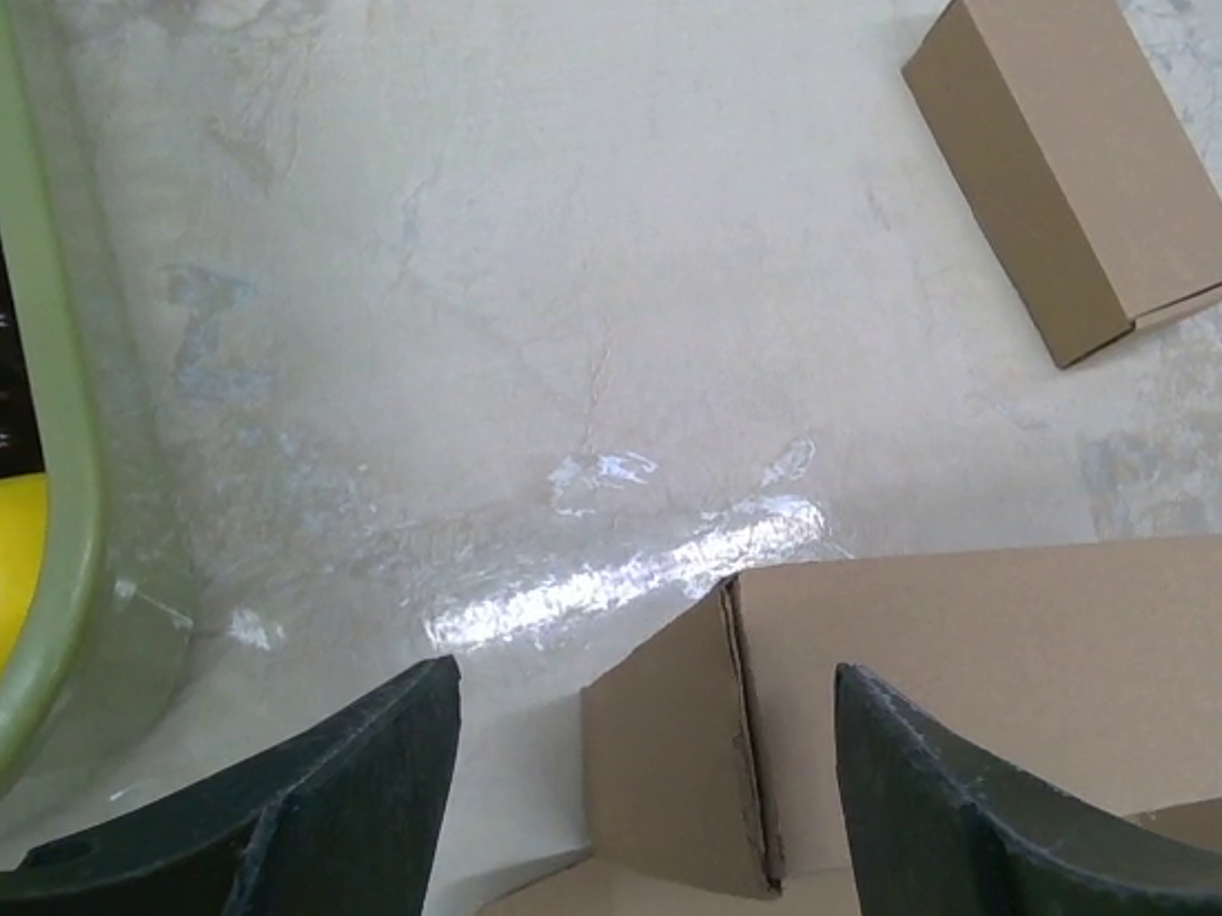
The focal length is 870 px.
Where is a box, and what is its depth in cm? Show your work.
Position in the image: (1087, 189)
Edge pixels: (974, 209), (1169, 107)
Span in the image = sqrt((1169 - 974)**2 + (209 - 107)**2) = 220 px
Physical span ~ 10.5 cm
Distance = focal length * physical span / span in the image = 870 * 10.5 / 220 = 41.5 cm
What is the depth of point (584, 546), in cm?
34.9
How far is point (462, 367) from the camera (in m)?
0.35
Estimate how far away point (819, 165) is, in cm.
42.1
